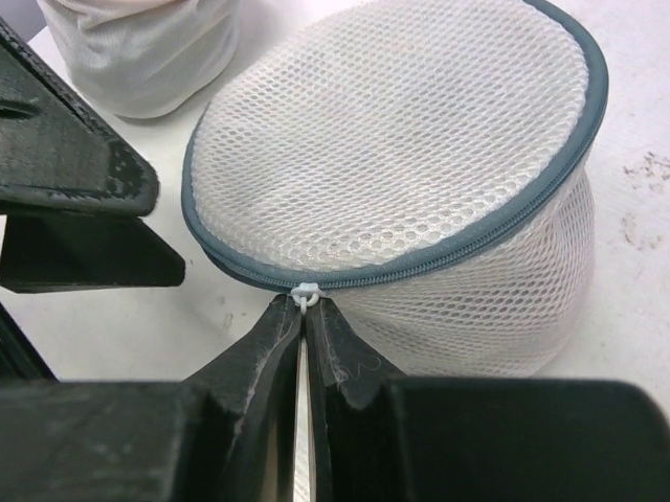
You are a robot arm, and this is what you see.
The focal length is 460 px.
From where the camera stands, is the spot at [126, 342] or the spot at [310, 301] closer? spot at [310, 301]
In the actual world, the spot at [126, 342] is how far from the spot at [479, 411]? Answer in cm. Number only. 32.1
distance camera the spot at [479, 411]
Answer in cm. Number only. 3.3
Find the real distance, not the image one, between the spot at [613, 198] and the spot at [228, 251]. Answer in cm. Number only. 24.8
